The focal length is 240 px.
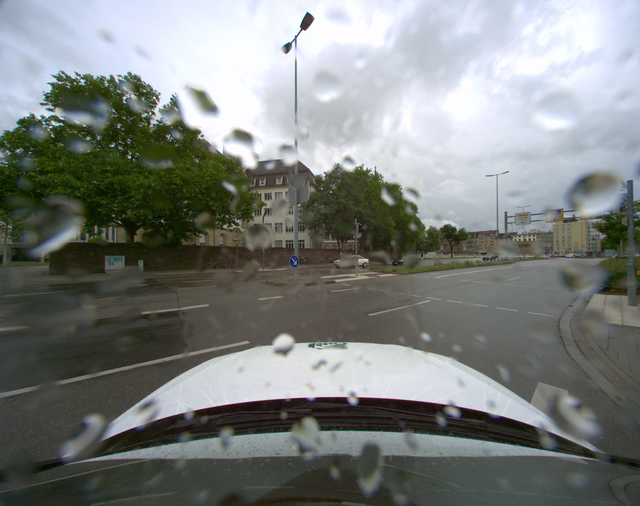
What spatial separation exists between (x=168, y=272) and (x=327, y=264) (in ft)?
63.6

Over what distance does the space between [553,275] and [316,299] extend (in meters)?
18.2

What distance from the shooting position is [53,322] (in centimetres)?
488

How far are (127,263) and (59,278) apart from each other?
4.63 metres

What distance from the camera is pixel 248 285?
10084mm

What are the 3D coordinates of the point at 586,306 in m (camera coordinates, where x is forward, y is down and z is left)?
(6.69, 1.51, -7.33)

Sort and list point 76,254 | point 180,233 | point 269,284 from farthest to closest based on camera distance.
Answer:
point 180,233 > point 76,254 > point 269,284

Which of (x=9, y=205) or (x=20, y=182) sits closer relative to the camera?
(x=20, y=182)

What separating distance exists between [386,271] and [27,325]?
15.6m

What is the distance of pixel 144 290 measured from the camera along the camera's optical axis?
9.00 m

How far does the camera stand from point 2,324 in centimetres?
456

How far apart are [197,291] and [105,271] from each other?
1570cm

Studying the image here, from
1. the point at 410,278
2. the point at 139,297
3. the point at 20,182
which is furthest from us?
the point at 20,182

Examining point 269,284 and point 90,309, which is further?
point 269,284

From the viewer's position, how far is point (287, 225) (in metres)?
48.2

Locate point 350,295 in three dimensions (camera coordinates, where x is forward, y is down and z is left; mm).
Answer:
(8301, 1495, -896)

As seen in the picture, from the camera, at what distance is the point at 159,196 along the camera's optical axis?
1642 centimetres

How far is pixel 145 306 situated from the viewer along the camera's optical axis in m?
6.34

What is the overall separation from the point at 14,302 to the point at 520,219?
4736cm

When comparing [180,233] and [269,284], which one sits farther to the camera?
[180,233]

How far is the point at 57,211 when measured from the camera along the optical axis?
19576 millimetres

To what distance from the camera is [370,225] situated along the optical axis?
38240mm

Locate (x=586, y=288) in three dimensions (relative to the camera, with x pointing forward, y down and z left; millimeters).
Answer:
(9472, 1430, -10362)
